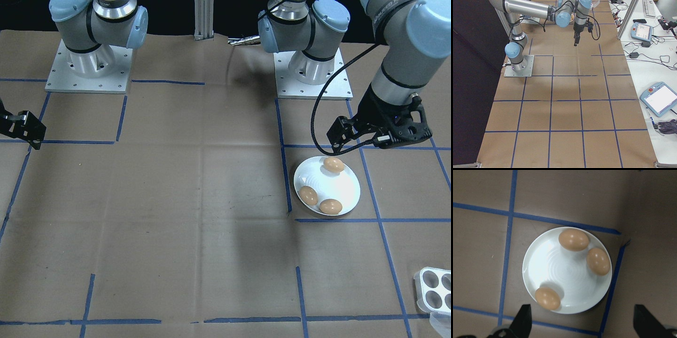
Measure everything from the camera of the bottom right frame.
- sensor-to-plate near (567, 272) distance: 35 centimeters
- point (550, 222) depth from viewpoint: 34 centimeters
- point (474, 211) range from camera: 35 centimeters
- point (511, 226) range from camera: 35 centimeters
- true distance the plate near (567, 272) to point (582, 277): 3 centimeters
